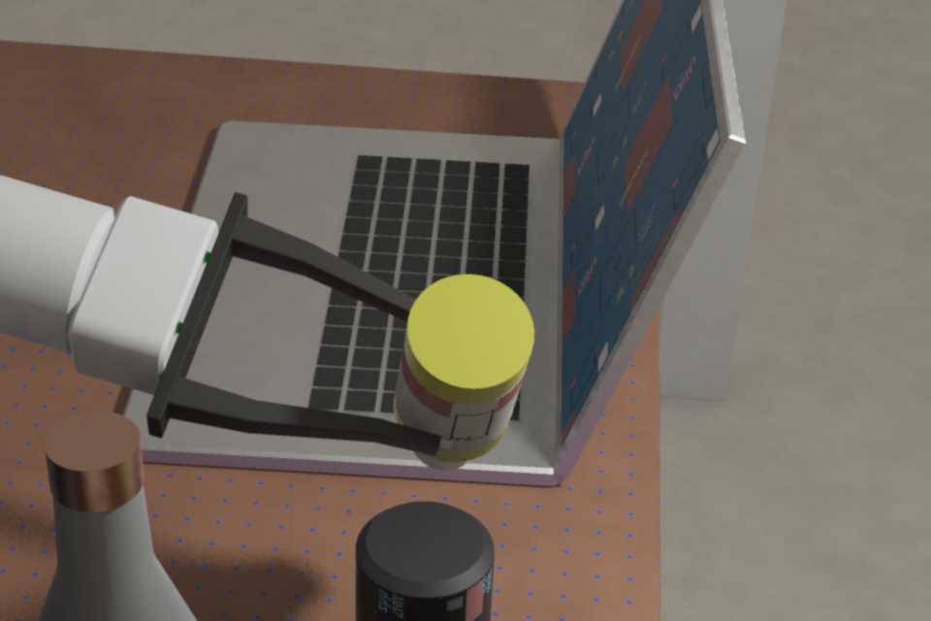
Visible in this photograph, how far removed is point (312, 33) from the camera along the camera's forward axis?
3096 mm

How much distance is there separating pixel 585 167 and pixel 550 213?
0.05m

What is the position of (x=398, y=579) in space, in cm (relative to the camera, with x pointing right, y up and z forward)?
(-2.5, -10.0, 65.5)

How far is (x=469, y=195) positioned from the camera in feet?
3.65

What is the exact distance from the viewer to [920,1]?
329.2 centimetres

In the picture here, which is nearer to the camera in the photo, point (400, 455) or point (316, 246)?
point (316, 246)

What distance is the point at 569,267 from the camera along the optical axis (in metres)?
1.01

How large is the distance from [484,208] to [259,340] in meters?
0.19

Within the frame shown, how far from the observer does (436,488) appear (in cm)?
90.1

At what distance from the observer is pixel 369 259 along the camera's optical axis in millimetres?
1046

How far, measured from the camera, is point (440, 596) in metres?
0.65

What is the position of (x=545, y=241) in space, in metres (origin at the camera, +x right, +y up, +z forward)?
(0.048, 0.042, 1.071)

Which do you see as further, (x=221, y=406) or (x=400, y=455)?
(x=400, y=455)

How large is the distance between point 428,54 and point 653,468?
219.4 centimetres

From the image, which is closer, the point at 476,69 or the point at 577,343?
the point at 577,343

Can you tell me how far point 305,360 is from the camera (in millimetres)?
965

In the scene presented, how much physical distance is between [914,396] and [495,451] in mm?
1508
